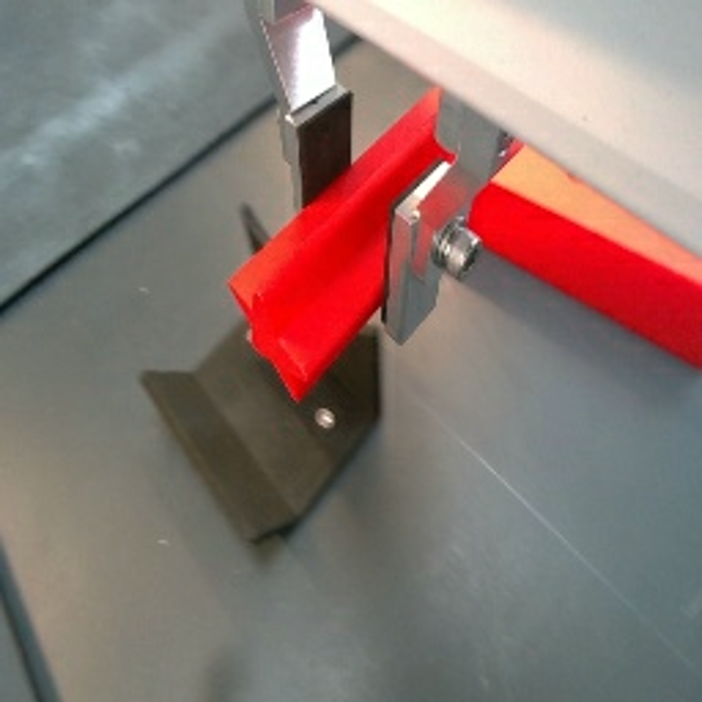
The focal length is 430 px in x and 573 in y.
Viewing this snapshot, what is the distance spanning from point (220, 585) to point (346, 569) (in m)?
0.075

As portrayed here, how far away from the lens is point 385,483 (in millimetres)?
270

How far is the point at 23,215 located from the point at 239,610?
0.320m

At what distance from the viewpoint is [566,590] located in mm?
234

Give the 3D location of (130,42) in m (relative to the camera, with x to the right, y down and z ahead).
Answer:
(-0.203, -0.221, 0.404)

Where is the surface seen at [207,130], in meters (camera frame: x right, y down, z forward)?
(-0.138, -0.168, 0.432)

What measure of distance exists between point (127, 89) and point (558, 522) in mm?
449

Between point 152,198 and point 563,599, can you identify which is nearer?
point 563,599

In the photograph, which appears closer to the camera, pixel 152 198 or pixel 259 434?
pixel 259 434

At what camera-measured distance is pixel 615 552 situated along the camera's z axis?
240 millimetres

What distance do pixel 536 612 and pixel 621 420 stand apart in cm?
11.3

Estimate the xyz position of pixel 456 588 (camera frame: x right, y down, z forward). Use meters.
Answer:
(0.064, 0.100, 0.240)

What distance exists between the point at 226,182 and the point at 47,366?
19.5 centimetres

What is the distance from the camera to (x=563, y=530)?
0.248 m

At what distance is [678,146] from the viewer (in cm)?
5.0

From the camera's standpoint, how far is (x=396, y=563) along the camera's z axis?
9.77 inches

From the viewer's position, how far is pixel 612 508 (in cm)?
25.1

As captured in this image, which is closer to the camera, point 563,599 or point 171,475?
point 563,599

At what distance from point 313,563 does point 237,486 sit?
0.186 ft

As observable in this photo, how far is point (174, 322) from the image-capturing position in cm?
34.3

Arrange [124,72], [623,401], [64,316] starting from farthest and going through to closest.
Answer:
1. [124,72]
2. [64,316]
3. [623,401]

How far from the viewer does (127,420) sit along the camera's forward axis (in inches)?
12.06

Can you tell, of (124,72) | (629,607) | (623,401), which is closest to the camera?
(629,607)
